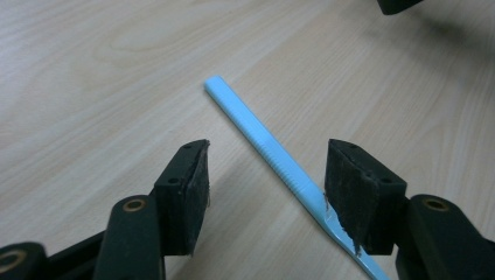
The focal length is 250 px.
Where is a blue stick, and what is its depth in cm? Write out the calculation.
Location: (263, 137)
Edge pixels: (289, 187), (306, 172)
Size in pixels = sqrt((306 - 289)^2 + (187 - 172)^2) = 23 px
Physical size: about 1.2 cm
Distance from the camera = focal length * physical size / size in pixels = 250 * 1.2 / 23 = 13.0 cm
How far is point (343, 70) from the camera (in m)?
0.192
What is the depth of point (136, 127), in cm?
13.8
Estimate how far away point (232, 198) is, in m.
0.131
